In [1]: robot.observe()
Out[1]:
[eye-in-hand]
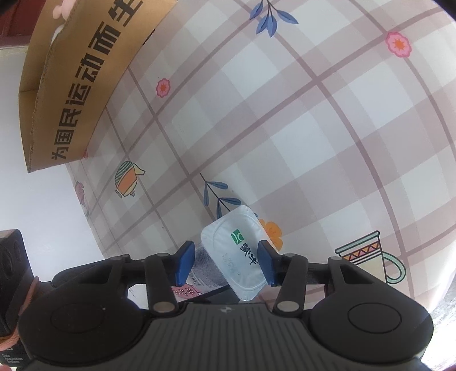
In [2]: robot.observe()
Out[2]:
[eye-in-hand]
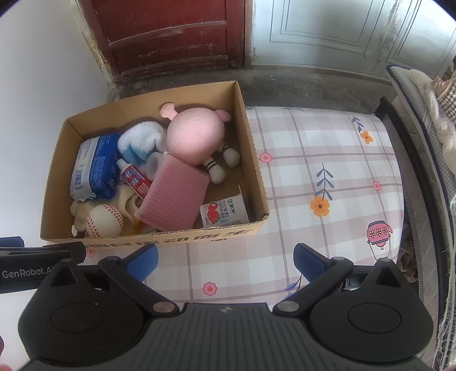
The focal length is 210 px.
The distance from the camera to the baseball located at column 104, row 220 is 25.1 centimeters.
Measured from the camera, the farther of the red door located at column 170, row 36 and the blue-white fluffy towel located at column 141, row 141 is the red door.
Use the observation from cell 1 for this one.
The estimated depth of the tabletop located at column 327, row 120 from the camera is 13.0 centimeters.
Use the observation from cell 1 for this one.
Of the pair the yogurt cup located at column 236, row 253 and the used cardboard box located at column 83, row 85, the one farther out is the used cardboard box.
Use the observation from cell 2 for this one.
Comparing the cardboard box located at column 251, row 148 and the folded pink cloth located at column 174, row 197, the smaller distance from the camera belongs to the cardboard box.
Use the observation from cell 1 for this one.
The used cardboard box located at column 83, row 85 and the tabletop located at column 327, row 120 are 25.4 centimeters apart.
